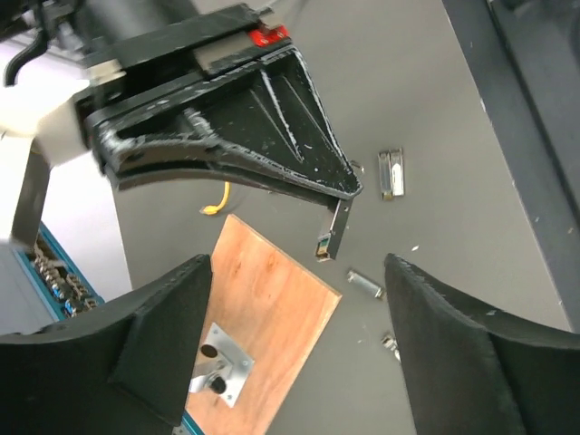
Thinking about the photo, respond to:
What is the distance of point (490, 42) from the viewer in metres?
0.377

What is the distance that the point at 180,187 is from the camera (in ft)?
2.094

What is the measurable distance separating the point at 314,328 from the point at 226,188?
0.804 ft

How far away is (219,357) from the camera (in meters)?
0.558

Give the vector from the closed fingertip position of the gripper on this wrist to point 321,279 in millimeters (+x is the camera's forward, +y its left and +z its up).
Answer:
(337, -36, -65)

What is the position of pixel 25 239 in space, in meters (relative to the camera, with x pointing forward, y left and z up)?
(0.143, 0.110, -0.009)

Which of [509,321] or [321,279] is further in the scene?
[321,279]

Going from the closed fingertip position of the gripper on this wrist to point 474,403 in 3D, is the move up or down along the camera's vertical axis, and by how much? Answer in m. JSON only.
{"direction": "down", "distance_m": 0.019}

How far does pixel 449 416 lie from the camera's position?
0.085m

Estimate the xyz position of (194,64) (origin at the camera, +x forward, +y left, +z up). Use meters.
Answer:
(0.149, 0.042, 0.065)

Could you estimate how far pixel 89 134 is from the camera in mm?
136

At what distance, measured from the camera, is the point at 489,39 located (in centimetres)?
37.8

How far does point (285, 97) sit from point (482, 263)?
1.019ft

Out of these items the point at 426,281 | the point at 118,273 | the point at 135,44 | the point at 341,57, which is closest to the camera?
the point at 426,281

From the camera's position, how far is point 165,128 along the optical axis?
14.6 cm

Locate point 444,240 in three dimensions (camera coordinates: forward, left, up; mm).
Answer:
(401, -170, -26)

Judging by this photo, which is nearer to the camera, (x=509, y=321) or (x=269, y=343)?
(x=509, y=321)

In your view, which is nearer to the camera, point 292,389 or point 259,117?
point 259,117

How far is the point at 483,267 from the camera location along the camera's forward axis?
38.0cm

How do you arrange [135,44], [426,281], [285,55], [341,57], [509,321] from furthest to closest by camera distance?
[341,57], [285,55], [135,44], [426,281], [509,321]

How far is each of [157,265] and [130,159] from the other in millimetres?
585

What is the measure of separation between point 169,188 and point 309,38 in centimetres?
35.8

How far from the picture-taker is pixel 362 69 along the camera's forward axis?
0.449m

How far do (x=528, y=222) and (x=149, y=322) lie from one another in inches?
15.13

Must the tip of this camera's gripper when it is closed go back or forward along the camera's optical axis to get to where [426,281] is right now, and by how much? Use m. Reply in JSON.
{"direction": "back", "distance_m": 0.039}

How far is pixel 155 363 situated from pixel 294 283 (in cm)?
41.0

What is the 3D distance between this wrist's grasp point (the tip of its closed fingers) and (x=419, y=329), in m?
0.058
